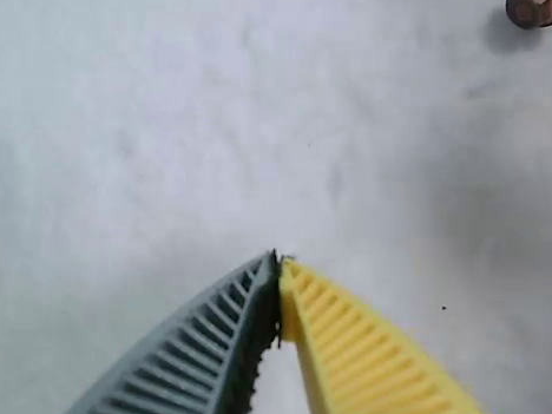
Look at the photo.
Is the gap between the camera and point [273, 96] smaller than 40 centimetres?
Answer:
Yes.
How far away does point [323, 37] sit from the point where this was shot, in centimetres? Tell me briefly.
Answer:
Relative to the camera, point [323, 37] sits at a depth of 19.0 centimetres.
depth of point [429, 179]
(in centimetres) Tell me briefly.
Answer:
In camera coordinates, point [429, 179] has a depth of 16.7 centimetres.
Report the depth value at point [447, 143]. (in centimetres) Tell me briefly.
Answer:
From where the picture was taken, point [447, 143] is about 17.0 centimetres away.
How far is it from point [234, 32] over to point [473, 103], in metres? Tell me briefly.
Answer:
From point [234, 32] to point [473, 103] it is 0.090 metres.
